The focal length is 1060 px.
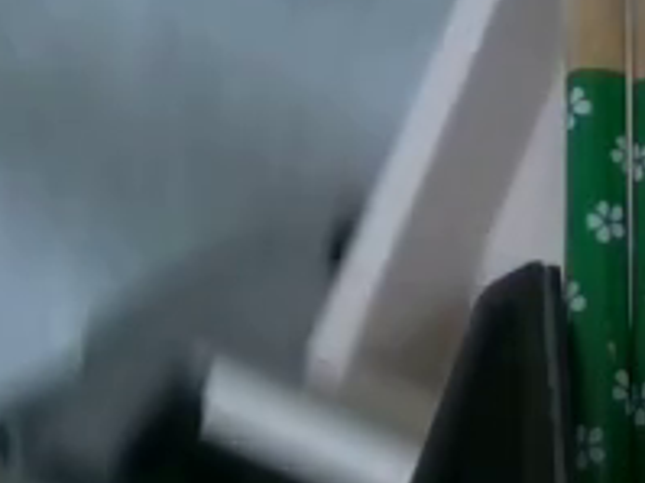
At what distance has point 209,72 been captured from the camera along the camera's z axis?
1.05 meters

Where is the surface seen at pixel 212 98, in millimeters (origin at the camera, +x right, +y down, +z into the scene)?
(-96, -132, 1047)

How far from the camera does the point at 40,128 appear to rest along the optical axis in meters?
1.12

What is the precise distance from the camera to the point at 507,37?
17.50 inches

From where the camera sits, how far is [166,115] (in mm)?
1064

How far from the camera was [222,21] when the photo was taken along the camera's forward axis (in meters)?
1.05

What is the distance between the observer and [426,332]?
48.4cm

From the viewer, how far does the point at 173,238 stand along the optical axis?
1.05m

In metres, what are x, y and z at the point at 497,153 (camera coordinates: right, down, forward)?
(0.081, -0.041, 0.487)

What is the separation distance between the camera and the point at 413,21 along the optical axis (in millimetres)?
971

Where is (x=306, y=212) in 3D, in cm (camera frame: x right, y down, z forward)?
(-1.0, -2.6, 99.5)

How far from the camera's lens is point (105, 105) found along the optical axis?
1092mm
